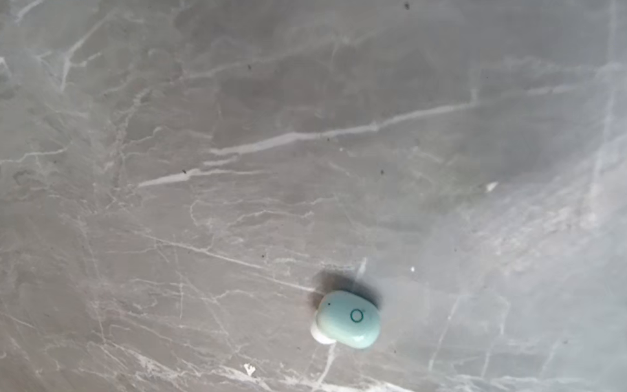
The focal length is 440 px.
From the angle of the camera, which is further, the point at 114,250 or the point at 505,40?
the point at 114,250

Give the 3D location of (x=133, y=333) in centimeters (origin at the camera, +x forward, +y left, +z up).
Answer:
(22.4, 9.1, -6.5)

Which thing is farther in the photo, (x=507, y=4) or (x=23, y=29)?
(x=23, y=29)

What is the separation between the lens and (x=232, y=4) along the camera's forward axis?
0.118 m

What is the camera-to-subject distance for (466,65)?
102 mm

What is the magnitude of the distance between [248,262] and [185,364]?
8.6cm

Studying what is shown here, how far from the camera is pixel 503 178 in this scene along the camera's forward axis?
0.111 meters

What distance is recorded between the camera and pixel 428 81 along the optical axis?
10.7 cm

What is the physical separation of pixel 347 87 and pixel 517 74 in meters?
0.041

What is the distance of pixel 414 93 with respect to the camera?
11.0 cm

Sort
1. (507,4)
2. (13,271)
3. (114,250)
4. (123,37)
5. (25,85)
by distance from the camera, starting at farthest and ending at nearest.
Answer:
(13,271) > (114,250) > (25,85) > (123,37) > (507,4)

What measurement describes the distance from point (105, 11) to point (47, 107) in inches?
2.09

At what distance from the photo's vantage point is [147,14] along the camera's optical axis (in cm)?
13.0

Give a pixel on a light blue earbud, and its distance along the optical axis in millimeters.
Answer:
(347, 319), 140 millimeters

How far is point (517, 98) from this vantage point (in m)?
0.101

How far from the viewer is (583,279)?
0.115m

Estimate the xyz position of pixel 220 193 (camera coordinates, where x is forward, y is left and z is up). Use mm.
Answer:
(153, 32, 1)

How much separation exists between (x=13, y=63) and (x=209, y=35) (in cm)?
8.9
